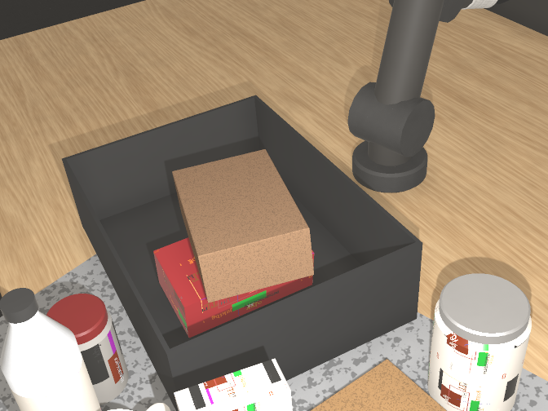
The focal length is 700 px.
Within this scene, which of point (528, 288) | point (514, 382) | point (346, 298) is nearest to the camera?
point (514, 382)

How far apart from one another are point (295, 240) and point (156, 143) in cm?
34.3

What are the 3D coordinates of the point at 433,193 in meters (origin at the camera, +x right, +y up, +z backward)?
(0.232, 0.017, -1.032)

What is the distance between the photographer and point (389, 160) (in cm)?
102.8

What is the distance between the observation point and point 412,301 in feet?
2.69

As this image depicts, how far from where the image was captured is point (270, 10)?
1.61 metres

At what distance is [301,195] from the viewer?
102.0 centimetres

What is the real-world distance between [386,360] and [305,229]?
6.67 inches

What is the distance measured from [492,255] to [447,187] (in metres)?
0.15

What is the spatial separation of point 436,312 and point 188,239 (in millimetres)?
324

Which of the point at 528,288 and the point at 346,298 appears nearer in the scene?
the point at 346,298

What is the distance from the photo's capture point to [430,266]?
0.91 metres

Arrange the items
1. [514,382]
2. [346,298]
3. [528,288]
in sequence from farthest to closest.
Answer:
[528,288]
[346,298]
[514,382]

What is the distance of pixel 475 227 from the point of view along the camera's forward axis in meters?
0.97

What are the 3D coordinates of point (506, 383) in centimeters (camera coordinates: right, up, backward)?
(22.3, -17.2, -68.5)

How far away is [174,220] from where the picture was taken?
40.13 inches

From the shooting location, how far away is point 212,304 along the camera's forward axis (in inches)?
32.23

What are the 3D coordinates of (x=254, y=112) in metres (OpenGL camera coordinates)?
(-0.030, 0.140, -1.066)

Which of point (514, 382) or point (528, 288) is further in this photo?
point (528, 288)

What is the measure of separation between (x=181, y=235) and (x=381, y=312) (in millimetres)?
326

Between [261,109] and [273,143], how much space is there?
5.4cm

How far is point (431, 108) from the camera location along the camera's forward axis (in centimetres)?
100.2
